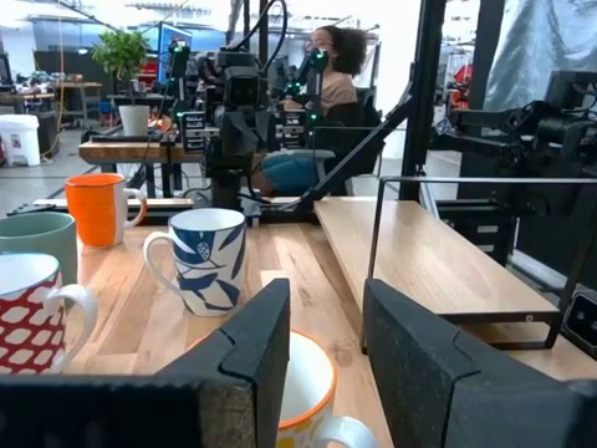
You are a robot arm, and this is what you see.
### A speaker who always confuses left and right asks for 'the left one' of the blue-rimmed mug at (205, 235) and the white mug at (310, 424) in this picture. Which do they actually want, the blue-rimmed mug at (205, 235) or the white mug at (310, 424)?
the white mug

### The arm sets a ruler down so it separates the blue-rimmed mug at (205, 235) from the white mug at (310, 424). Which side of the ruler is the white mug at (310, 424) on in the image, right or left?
right

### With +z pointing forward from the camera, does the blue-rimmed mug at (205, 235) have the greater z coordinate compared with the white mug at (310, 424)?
yes

